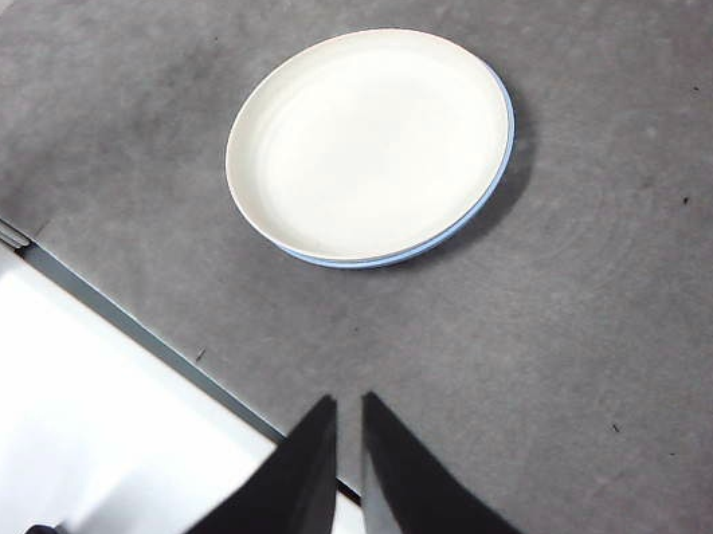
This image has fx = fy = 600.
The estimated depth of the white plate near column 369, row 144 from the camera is 453 millimeters.
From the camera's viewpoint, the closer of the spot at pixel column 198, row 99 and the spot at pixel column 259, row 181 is the spot at pixel column 259, row 181.
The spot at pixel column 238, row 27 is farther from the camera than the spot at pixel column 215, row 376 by 164 millimeters.
